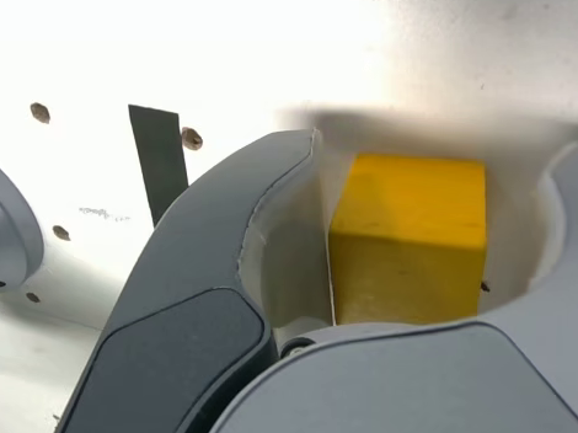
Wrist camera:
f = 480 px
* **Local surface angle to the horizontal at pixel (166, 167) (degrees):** 0°
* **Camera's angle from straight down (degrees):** 43°
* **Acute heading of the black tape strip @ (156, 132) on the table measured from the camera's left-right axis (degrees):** 89°
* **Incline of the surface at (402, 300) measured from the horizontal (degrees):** 4°
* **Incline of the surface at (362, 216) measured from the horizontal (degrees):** 88°
